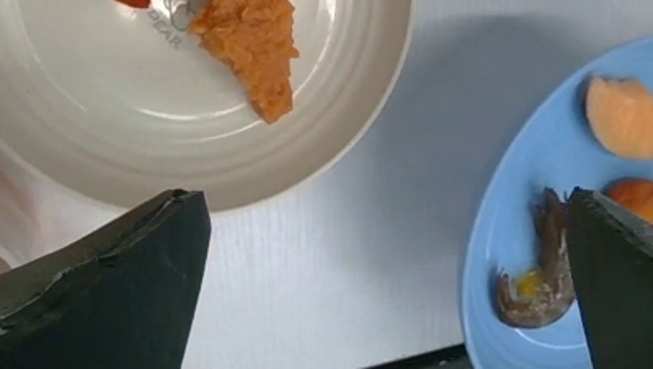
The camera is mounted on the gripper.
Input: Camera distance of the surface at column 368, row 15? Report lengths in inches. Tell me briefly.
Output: About 13.1 inches from the camera.
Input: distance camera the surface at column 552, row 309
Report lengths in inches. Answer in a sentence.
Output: Its depth is about 12.8 inches.
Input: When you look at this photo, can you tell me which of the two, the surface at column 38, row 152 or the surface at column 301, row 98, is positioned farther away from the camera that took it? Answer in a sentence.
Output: I'd go with the surface at column 301, row 98.
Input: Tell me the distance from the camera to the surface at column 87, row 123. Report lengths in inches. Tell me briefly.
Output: About 12.0 inches from the camera.
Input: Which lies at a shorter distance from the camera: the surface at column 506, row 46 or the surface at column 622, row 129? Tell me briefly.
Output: Should be the surface at column 622, row 129.
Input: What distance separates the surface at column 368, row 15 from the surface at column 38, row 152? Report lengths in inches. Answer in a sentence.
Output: It comes to 6.1 inches.
